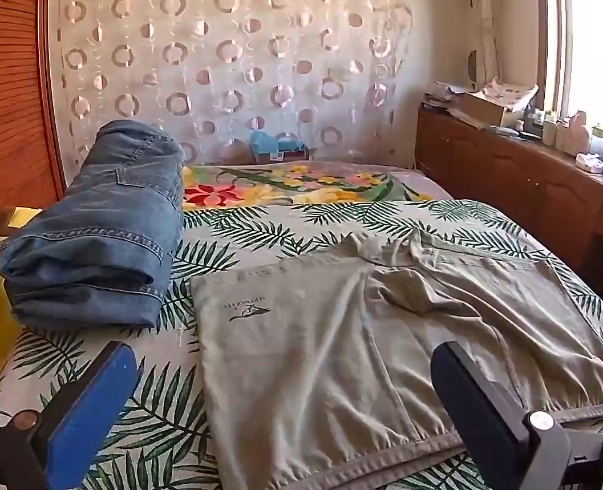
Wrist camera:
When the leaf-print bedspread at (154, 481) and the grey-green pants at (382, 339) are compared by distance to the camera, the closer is the leaf-print bedspread.
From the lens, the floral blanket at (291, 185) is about 134.9 centimetres away.
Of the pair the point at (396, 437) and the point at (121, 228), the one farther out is the point at (121, 228).
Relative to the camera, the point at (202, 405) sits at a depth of 23.1 centimetres.
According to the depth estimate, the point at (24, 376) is 22.2 centimetres from the camera.
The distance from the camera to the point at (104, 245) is 27.0 centimetres.
